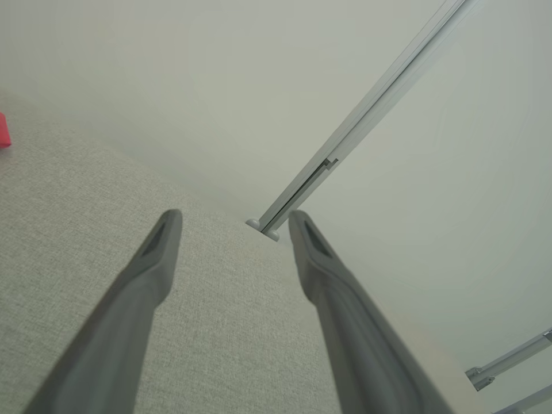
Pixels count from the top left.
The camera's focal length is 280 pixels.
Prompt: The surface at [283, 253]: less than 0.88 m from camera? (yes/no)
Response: Yes.

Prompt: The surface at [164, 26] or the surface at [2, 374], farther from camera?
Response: Looks like the surface at [164, 26].

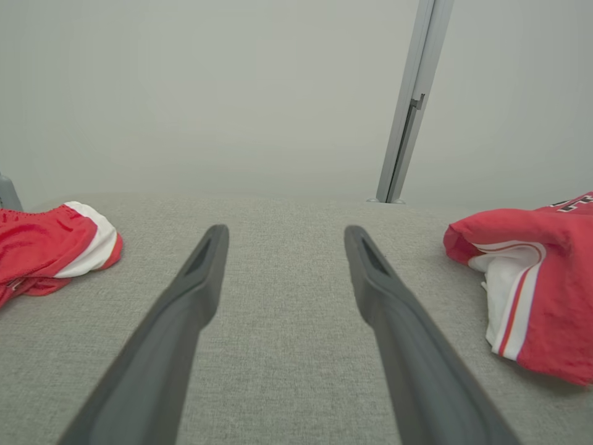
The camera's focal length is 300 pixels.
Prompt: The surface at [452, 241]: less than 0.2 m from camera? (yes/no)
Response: No.

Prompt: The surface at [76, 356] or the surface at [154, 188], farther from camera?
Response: Looks like the surface at [154, 188].

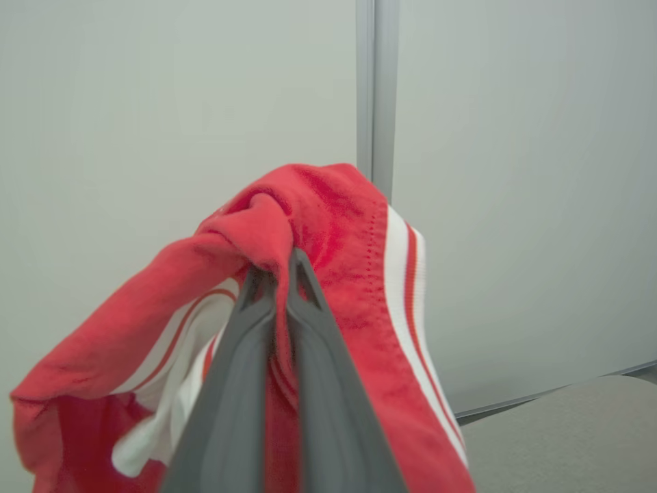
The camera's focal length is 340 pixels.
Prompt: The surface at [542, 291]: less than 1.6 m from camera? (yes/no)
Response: Yes.

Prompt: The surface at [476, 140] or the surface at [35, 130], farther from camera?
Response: Looks like the surface at [476, 140].

